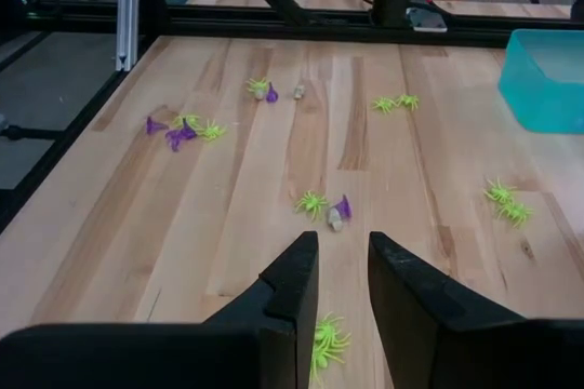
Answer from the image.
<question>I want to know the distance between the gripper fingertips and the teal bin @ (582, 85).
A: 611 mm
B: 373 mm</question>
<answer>B</answer>
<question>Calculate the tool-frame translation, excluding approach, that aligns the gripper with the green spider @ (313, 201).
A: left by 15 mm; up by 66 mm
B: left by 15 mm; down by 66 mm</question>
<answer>B</answer>
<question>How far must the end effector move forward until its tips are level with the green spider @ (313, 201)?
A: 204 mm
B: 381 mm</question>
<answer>A</answer>
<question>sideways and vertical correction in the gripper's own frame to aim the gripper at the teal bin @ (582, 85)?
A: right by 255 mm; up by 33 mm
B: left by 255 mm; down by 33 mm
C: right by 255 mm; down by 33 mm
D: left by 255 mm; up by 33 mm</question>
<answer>A</answer>
